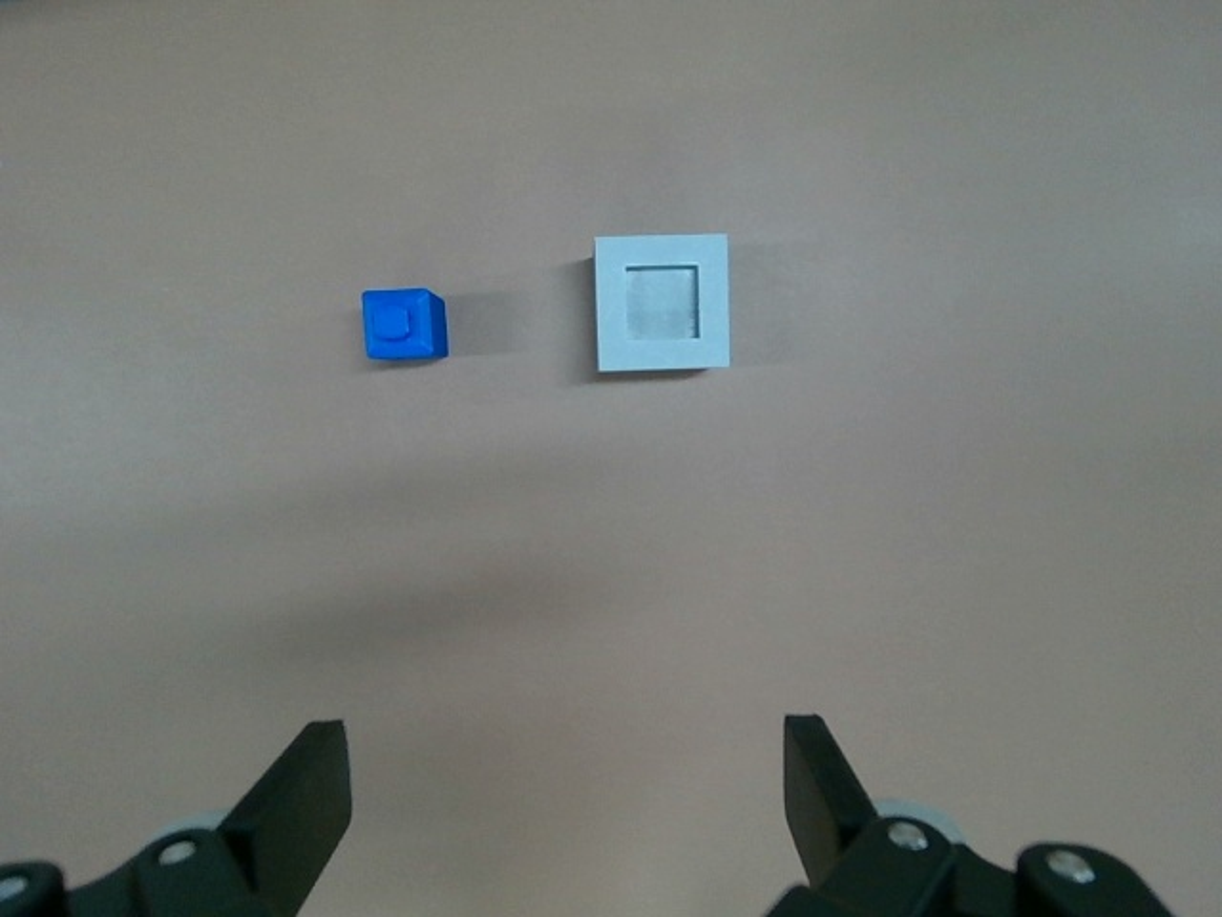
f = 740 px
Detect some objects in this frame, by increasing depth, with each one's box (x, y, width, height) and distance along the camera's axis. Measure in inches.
1. blue cube: [363, 288, 86, 73], 19.4 in
2. light blue square block: [594, 235, 135, 138], 20.0 in

